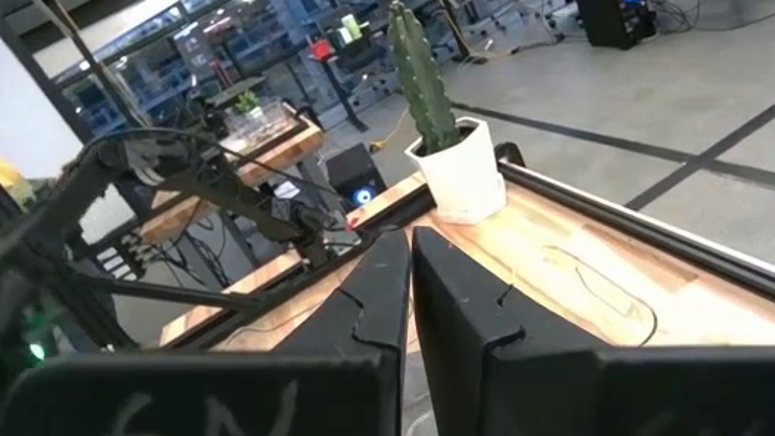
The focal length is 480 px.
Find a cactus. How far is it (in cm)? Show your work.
Location: (419, 74)
Edge pixels: (394, 2), (443, 149)
Apparent span = sqrt((443 - 394)**2 + (149 - 2)**2) = 155 px
Actual span ~ 24.2 cm
Depth = focal length * actual span / apparent span = 480 * 24.2 / 155 = 74.9 cm
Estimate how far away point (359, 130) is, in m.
4.388
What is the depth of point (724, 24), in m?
2.950
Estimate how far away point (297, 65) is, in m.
4.699
